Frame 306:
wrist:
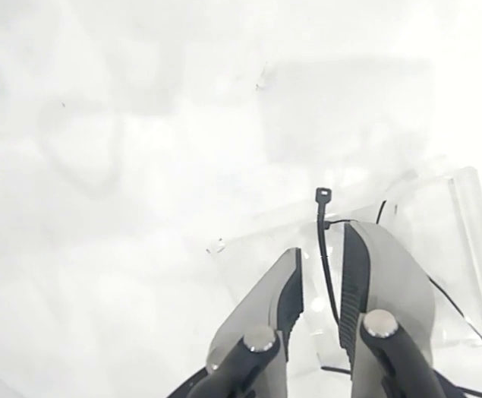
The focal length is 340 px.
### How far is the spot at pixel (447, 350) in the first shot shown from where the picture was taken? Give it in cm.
roughly 13.5 cm

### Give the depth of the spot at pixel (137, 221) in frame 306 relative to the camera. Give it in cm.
roughly 19.7 cm

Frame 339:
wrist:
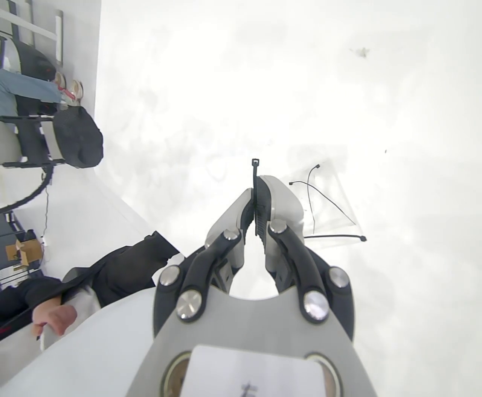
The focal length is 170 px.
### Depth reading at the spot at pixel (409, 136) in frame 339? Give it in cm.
roughly 17.2 cm

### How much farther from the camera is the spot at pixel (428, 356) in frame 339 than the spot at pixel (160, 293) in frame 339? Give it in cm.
roughly 12.5 cm

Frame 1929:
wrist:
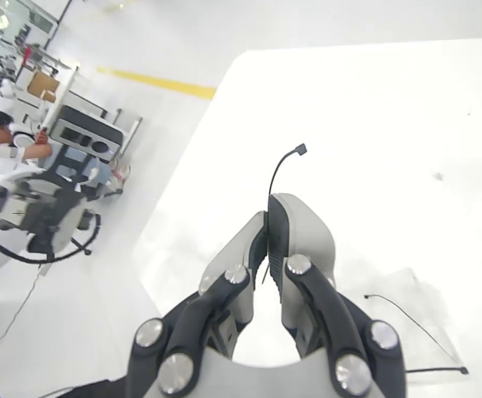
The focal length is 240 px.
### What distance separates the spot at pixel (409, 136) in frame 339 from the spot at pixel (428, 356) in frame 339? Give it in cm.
roughly 25.2 cm

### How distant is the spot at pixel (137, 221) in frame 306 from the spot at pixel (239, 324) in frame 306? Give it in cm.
roughly 11.7 cm

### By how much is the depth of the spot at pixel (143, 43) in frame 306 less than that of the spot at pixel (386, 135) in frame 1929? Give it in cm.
13.1 cm

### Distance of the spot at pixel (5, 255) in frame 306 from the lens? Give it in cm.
roughly 24.7 cm

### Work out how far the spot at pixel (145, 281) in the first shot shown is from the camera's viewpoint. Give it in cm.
roughly 20.5 cm

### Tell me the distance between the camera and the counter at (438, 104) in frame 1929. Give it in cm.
roughly 27.4 cm

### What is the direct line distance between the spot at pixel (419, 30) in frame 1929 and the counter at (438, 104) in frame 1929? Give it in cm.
roughly 120.1 cm

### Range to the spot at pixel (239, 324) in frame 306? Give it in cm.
roughly 9.4 cm

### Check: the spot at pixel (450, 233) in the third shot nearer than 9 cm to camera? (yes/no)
no

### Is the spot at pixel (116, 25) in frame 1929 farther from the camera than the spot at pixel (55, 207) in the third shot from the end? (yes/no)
yes

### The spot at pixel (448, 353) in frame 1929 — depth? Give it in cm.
roughly 19.6 cm

